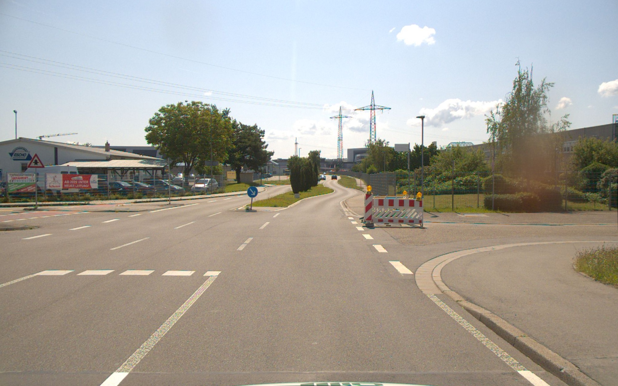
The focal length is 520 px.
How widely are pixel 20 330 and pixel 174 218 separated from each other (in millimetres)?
17283

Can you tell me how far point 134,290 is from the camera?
25.3 ft

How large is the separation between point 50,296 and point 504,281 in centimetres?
683

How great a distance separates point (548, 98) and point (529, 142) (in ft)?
9.66

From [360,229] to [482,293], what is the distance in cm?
1116

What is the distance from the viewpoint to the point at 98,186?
39.9m

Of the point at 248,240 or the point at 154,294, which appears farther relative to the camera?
the point at 248,240

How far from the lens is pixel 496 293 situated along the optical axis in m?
7.45

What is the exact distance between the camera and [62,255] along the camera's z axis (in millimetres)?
11299

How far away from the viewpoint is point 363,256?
454 inches

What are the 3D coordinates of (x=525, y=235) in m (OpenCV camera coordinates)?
(6.76, 1.40, 16.60)

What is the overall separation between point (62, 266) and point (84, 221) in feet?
40.0

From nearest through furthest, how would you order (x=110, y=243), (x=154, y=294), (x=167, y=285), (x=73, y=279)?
(x=154, y=294) → (x=167, y=285) → (x=73, y=279) → (x=110, y=243)

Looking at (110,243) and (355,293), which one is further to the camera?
(110,243)

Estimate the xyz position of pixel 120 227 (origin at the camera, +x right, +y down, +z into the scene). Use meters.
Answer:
(-6.83, 1.28, 18.36)

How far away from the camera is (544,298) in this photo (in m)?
6.92

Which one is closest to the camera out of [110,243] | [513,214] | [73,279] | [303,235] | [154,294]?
[154,294]

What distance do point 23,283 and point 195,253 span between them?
407 cm

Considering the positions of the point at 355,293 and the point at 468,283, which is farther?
the point at 468,283

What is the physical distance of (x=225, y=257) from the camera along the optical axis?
10982mm

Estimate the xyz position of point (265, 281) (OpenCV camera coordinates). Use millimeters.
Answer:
(-797, 1428, 8491)

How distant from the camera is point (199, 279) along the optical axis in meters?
8.51

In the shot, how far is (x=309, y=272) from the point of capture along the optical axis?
934cm
